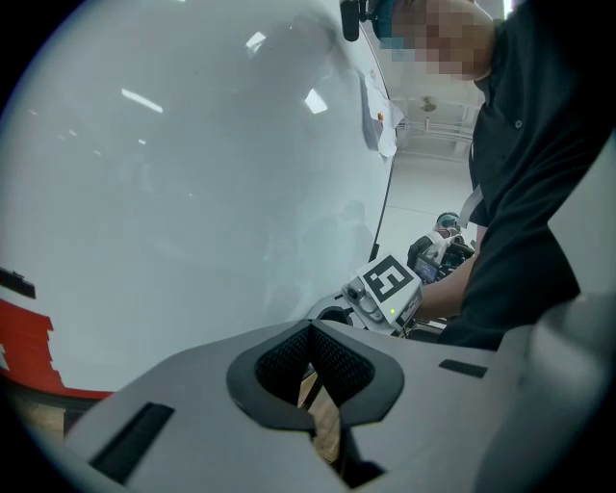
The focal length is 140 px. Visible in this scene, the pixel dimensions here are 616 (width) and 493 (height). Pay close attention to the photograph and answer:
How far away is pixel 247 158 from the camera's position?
119 mm

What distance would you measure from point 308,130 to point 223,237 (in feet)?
0.566

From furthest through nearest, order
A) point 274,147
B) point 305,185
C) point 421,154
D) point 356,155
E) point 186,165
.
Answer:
point 421,154 > point 356,155 > point 305,185 > point 274,147 > point 186,165

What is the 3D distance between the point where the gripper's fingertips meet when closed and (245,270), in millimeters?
92

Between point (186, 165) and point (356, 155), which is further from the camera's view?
point (356, 155)

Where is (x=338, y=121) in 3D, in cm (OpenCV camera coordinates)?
(5.1, -22.4, 20.6)

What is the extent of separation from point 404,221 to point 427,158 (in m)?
1.143

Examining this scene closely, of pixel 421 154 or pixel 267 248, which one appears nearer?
pixel 267 248

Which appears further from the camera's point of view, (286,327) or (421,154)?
(421,154)

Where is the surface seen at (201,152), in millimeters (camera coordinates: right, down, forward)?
(-84, -75, 87)

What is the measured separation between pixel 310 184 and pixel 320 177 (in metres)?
0.028

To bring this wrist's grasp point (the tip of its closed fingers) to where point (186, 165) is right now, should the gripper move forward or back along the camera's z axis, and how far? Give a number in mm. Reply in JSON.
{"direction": "back", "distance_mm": 29}

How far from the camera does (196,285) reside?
0.371 ft

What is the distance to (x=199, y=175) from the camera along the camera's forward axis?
0.302 ft

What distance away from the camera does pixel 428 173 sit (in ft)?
5.263

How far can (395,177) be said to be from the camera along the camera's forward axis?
1.883 m

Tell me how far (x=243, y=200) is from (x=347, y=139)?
24.7 centimetres

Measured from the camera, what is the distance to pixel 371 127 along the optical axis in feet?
1.003

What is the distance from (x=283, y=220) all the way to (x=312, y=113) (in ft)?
0.520

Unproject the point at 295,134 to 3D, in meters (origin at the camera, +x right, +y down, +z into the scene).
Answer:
(-0.017, -0.140, 0.151)

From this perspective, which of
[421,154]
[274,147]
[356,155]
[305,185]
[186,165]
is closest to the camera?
[186,165]

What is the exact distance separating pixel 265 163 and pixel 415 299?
0.230 meters

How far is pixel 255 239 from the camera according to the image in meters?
0.151

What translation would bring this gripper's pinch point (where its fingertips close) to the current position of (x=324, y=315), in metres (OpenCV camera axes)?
(0.017, 0.052, 0.106)

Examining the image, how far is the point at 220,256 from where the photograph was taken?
0.126m

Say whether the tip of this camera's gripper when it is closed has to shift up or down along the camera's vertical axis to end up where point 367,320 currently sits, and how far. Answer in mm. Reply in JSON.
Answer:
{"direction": "down", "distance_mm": 41}

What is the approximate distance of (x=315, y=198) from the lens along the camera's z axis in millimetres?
211
